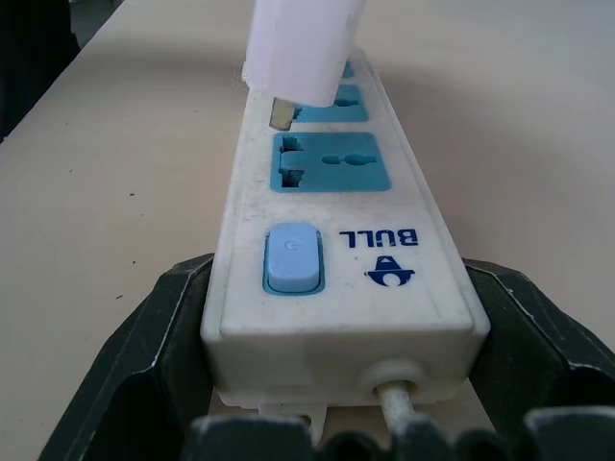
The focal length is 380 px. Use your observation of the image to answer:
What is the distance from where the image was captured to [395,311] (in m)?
0.070

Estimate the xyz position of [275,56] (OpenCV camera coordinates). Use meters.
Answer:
(-0.005, -0.034, 0.074)

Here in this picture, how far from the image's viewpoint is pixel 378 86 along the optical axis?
146mm

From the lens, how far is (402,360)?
72mm

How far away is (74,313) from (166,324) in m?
0.063

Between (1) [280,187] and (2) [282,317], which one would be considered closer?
(2) [282,317]

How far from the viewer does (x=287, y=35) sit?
0.236 ft

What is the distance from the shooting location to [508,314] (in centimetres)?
6.7

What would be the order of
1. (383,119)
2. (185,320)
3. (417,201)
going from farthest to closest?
1. (383,119)
2. (417,201)
3. (185,320)

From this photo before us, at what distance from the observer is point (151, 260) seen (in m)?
0.125

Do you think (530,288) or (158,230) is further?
(158,230)

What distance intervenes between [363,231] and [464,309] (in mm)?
26

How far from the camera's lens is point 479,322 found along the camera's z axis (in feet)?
0.225

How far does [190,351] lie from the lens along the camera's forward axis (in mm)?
67

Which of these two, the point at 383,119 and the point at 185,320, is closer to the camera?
the point at 185,320

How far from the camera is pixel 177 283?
0.073m

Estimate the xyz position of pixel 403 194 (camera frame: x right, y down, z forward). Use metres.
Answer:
(0.025, -0.009, 0.094)

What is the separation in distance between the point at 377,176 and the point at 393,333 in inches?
1.80

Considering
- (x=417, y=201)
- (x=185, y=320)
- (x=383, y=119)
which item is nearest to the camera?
(x=185, y=320)

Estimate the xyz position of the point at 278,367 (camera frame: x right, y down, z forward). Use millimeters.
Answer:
(-5, 26, 73)

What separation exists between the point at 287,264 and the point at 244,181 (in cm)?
3.4

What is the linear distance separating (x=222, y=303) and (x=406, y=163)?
0.064 m

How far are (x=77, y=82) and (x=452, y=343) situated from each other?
0.246 metres
